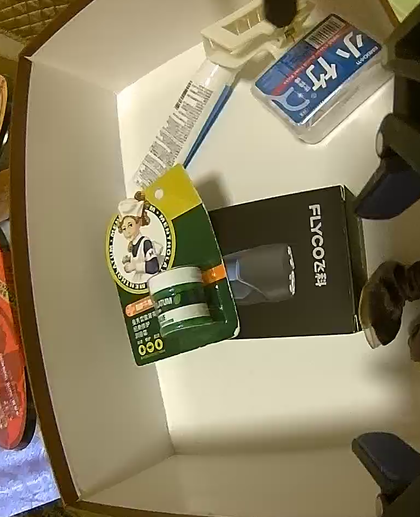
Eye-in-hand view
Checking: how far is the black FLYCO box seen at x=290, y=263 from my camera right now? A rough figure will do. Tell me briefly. It's roughly 9 inches from the lens.
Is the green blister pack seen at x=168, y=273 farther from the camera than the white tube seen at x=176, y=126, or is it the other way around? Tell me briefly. Looks like the white tube.
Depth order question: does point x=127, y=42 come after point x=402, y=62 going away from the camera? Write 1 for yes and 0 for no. 1
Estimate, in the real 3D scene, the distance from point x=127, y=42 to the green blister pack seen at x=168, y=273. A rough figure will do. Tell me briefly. 9 inches or so.
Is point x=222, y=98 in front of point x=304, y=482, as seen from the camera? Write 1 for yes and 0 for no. 0
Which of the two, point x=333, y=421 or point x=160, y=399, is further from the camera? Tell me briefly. Point x=160, y=399 lies farther out.
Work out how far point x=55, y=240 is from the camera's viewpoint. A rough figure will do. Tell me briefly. Around 11 inches.
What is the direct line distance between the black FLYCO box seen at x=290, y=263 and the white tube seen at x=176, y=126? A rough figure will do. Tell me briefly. About 6 inches.
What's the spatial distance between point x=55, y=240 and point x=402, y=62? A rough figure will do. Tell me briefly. They're about 10 inches apart.
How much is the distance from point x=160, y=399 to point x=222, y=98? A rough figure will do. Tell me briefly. Approximately 10 inches.
